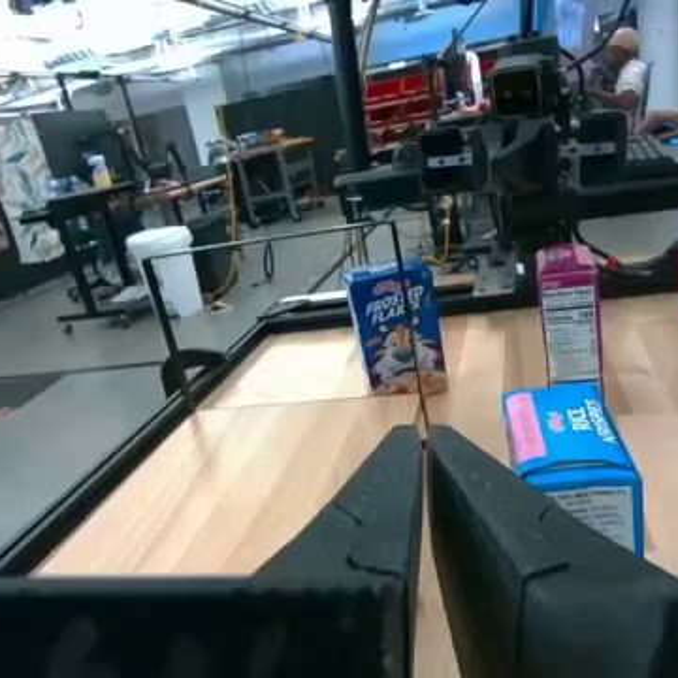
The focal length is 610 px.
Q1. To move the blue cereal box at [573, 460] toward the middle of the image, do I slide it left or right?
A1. left

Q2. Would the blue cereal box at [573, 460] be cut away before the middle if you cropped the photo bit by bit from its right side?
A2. yes

